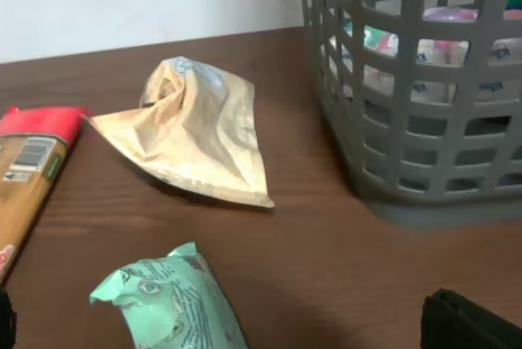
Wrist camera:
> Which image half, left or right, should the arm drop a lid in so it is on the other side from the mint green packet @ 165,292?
right
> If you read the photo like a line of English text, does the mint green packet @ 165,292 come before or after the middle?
before
